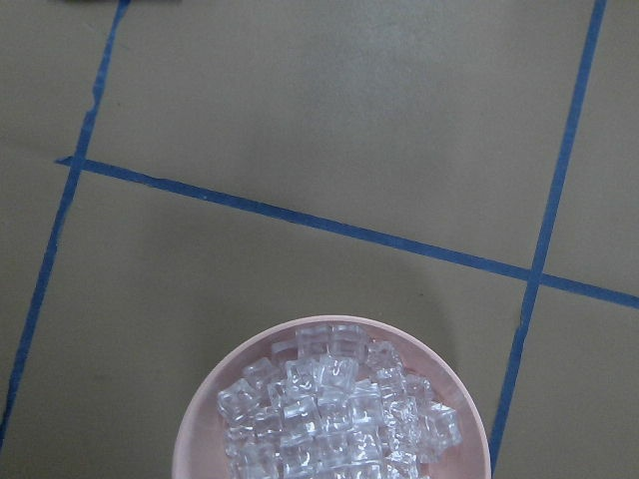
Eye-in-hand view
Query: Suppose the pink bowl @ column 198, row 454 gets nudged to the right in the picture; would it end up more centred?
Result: yes
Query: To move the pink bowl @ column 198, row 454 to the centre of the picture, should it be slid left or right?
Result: right
